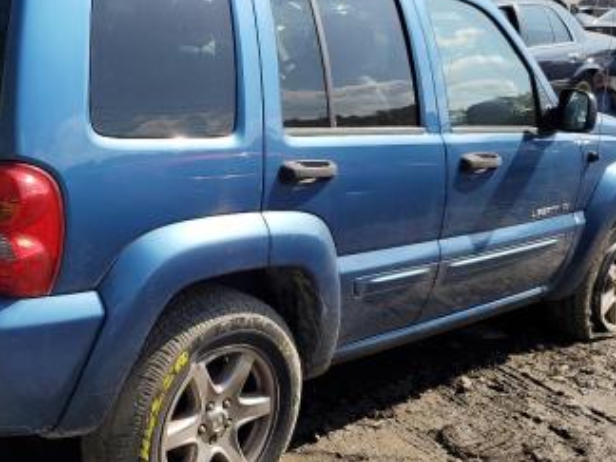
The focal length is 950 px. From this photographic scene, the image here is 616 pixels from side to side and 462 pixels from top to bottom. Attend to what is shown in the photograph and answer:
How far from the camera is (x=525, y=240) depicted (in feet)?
14.3

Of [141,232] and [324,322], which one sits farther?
[324,322]

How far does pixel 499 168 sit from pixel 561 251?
0.81 m

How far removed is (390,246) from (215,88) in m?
1.02

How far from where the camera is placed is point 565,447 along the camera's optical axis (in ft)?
13.5

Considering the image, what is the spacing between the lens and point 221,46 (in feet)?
9.65

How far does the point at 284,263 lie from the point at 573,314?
255 centimetres

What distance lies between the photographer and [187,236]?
108 inches

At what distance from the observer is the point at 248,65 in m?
2.99

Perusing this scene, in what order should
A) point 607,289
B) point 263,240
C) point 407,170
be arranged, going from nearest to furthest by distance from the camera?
1. point 263,240
2. point 407,170
3. point 607,289

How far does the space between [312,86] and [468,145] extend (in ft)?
2.95

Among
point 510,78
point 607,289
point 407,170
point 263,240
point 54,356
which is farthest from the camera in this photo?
point 607,289

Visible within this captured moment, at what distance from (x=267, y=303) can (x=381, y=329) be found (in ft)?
2.11

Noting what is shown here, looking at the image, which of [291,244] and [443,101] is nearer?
[291,244]

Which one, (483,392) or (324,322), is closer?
(324,322)

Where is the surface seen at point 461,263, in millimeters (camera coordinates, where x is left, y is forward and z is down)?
(-612, 3958, 129)

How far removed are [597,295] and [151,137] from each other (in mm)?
3251

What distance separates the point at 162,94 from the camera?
2761 mm

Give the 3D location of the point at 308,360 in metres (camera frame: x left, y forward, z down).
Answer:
(0.00, 3.38, 0.45)

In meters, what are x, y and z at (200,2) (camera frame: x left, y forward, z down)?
(0.33, 2.90, -0.70)

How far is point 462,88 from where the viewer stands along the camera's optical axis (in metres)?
3.97

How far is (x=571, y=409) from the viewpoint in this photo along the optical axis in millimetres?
4481

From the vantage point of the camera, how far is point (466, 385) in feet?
15.2
